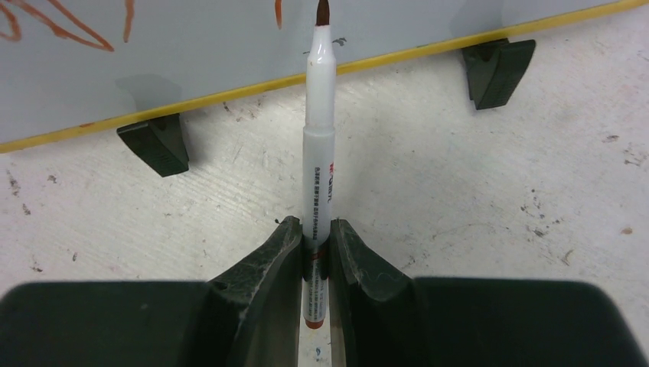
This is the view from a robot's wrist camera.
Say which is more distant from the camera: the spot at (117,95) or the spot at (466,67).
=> the spot at (466,67)
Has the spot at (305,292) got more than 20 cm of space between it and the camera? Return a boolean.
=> false
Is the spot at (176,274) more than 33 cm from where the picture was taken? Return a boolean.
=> false
